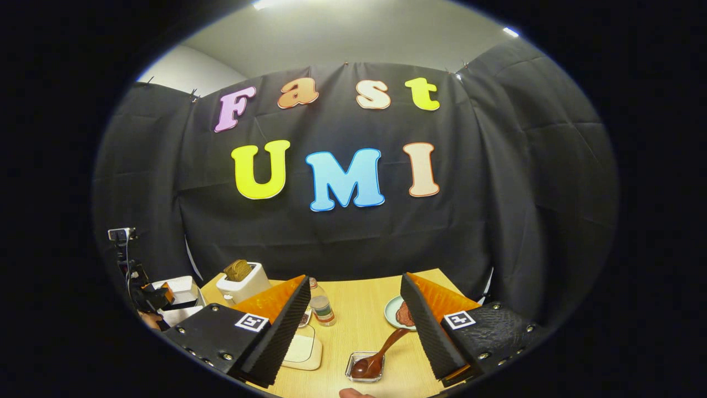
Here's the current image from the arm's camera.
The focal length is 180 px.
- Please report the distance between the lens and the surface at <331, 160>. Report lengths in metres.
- Looks like 0.771m.
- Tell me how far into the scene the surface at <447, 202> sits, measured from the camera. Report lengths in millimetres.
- Looks like 782mm.
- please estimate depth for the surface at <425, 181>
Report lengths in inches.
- The depth is 30.9in.
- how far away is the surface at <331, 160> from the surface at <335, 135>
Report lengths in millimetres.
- It's about 137mm.
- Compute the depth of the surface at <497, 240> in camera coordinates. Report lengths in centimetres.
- About 66.4cm.
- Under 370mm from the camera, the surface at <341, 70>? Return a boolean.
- False
